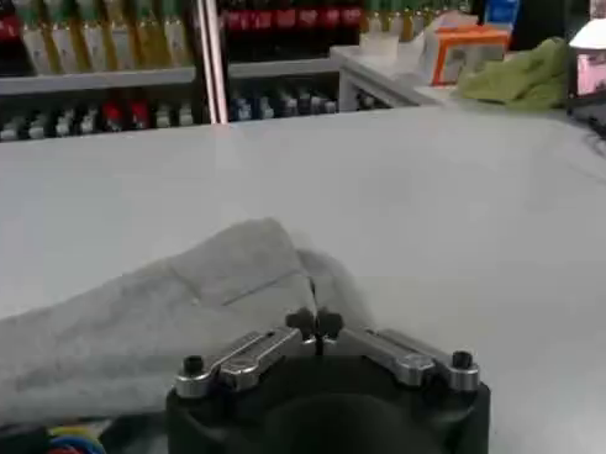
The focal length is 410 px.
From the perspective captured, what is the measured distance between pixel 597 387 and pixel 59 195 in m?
0.451

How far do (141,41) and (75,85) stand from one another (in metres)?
0.221

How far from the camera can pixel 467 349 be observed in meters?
0.237

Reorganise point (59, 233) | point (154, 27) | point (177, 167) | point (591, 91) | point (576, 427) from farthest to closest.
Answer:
point (154, 27) > point (591, 91) > point (177, 167) > point (59, 233) > point (576, 427)

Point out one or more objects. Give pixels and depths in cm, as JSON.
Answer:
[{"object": "T-shirt", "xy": [140, 321], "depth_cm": 24.7}]

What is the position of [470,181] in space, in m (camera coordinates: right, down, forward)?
(0.175, -0.047, 0.425)

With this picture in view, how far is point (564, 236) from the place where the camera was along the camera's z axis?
1.111 feet

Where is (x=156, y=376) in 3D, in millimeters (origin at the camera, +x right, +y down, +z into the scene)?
(-77, 78, 211)

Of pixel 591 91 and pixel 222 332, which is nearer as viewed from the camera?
pixel 222 332

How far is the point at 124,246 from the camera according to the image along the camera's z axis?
324 mm

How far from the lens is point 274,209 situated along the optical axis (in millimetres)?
375

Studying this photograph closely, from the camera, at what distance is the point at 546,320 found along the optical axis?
25.6cm

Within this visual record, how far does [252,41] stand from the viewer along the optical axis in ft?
4.147

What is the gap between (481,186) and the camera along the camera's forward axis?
16.30 inches

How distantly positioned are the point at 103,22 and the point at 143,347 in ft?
3.923

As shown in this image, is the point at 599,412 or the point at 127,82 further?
the point at 127,82

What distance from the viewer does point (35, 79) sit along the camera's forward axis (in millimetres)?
1104

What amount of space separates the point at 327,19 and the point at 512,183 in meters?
1.044
